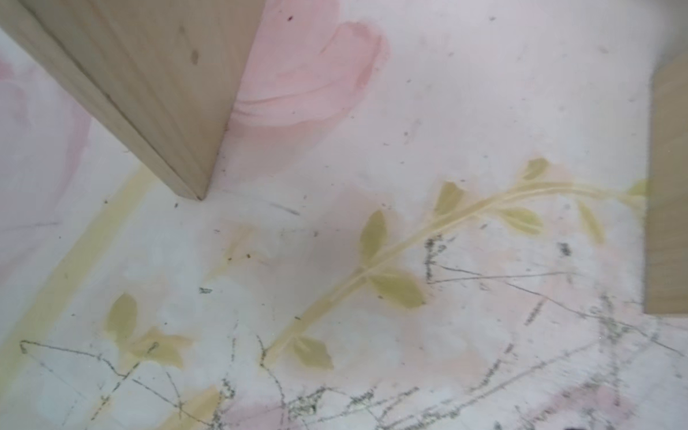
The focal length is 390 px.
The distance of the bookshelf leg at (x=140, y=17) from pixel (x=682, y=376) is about 29.4 centimetres.
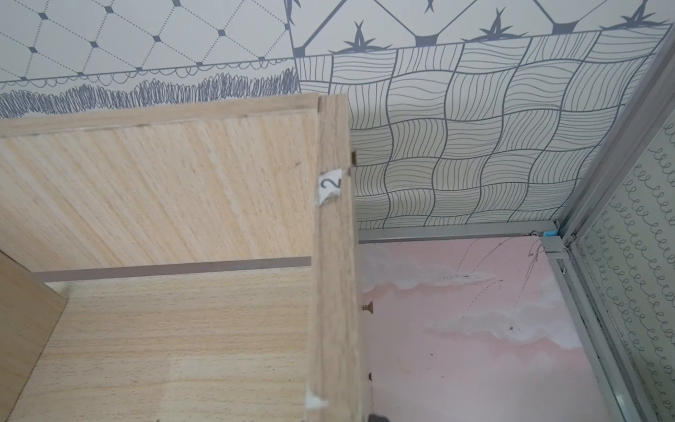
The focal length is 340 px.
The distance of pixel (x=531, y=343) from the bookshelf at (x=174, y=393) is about 41.8 centimetres.
